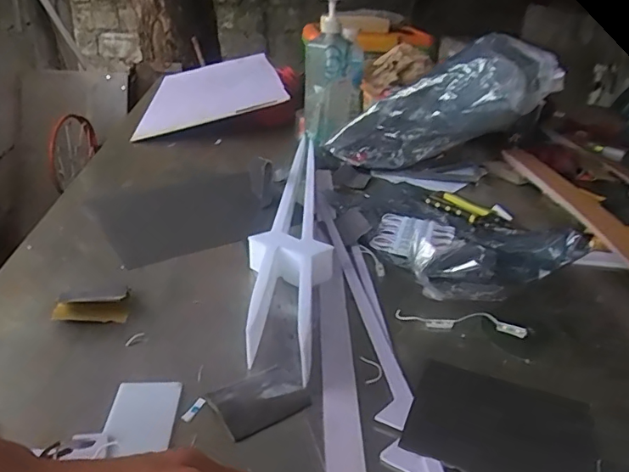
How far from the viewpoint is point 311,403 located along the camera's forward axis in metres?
0.42

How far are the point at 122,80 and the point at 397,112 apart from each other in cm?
188.3

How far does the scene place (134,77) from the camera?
93.81 inches

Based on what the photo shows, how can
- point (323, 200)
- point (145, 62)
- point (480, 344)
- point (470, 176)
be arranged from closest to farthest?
point (480, 344), point (323, 200), point (470, 176), point (145, 62)

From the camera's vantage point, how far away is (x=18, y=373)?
0.47m

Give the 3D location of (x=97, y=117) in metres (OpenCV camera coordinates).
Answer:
(-0.990, -0.539, 2.347)

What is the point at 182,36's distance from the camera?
247.0cm

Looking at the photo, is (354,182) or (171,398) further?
(354,182)

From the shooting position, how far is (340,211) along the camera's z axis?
72.7 cm

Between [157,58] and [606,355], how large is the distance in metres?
2.39

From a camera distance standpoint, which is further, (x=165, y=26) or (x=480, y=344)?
(x=165, y=26)

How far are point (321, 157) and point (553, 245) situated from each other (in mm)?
478

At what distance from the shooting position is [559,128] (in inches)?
40.91

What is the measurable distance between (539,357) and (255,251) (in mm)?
310

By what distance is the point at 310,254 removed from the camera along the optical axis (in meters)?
0.55

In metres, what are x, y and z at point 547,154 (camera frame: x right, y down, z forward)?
(0.414, -0.144, 0.918)

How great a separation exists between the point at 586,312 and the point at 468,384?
0.598 ft

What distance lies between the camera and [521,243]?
55.4cm

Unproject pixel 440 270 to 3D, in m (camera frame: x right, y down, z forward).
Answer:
(0.133, 0.036, 0.541)

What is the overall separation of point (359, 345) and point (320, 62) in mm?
601

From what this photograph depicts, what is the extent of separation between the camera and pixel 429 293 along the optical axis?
52.4 cm

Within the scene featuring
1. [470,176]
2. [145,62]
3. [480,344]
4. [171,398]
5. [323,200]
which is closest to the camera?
[171,398]

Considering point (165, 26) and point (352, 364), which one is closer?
point (352, 364)
